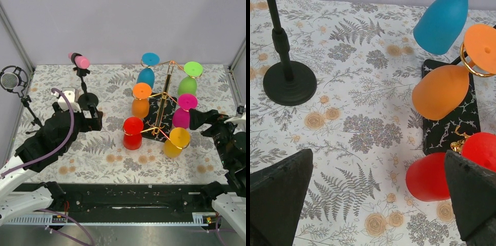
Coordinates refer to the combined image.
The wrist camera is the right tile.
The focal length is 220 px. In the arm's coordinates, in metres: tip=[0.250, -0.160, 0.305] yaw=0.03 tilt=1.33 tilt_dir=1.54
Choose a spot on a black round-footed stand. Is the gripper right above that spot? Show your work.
Black round-footed stand: at (289, 84)
Going straight down, the gripper lands at: (341, 202)
Error right in the image ≈ -0.128 m
Error up in the image ≈ 0.230 m
Image right, in the arm's axes = (cos(yaw), sin(yaw)) = (cos(0.03), sin(0.03)) = (1.000, 0.030)
Image up, in the arm's axes = (-sin(yaw), cos(yaw)) = (-0.030, 1.000)
Move = error right × image right + error up × image up = -0.128 × (1.000, 0.030) + 0.230 × (-0.030, 1.000) = (-0.135, 0.226) m
New position = tip + move = (0.250, -0.160) + (-0.135, 0.226) = (0.115, 0.066) m
Length of the move = √((-0.135)² + 0.226²) = 0.263 m
Lined up (within 0.02 m)? 0.263 ≥ 0.02, so no
